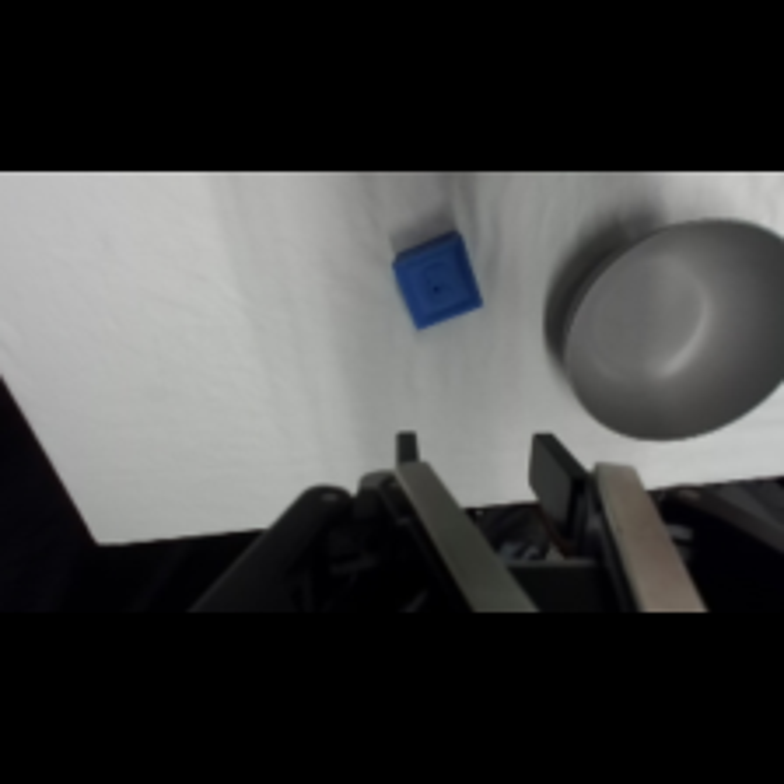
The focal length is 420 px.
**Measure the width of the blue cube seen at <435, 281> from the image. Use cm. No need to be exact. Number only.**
6

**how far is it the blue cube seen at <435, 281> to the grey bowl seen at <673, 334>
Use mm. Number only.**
227

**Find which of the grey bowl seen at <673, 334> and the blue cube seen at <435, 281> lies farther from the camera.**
grey bowl

